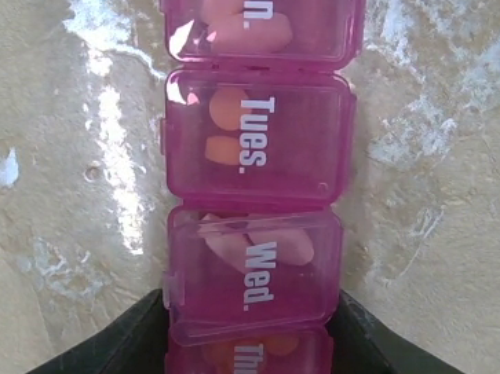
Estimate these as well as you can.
Q1. I'd like the distance from the camera to the pink pill organiser near column 259, row 138.
A1. 113 millimeters

Q2. Ignore everything else; how wide is the pink pill organiser near column 259, row 138?
A2. 28 millimeters

Q3. Give an estimate of the overall length of the pink pill organiser near column 259, row 138.
A3. 40 millimeters

